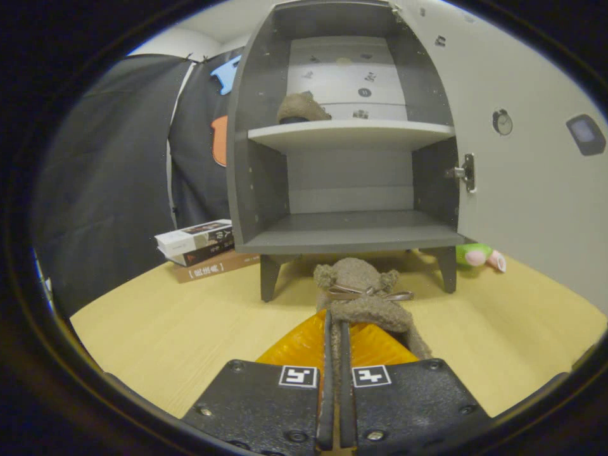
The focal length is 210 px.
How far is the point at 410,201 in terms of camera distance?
48.7 cm

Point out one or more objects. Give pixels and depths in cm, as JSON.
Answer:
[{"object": "fuzzy brown shoe", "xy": [303, 108], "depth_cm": 30.6}, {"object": "open shoe cabinet", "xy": [351, 237], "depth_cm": 29.1}, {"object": "desk", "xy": [174, 329], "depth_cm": 24.7}]

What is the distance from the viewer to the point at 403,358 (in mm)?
71

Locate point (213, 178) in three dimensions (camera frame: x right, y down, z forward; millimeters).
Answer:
(-400, -249, 829)

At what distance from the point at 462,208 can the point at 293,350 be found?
281 mm

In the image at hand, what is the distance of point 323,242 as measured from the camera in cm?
27.7

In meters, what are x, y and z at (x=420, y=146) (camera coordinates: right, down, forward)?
(0.241, -0.205, 0.361)

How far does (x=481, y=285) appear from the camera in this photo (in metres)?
0.261

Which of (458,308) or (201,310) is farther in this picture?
(201,310)

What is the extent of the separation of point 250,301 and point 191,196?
762mm

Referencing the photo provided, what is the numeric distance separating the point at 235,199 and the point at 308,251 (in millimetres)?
135

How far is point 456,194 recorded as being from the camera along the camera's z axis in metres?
0.252

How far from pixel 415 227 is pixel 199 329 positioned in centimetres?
39.5

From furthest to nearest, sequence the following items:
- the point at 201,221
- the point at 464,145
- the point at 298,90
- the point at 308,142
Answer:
the point at 201,221 > the point at 298,90 > the point at 308,142 > the point at 464,145

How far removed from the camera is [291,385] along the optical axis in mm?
55

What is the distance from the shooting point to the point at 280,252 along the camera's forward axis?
11.26 inches

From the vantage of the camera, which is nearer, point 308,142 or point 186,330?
point 186,330

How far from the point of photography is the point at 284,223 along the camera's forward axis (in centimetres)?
42.5
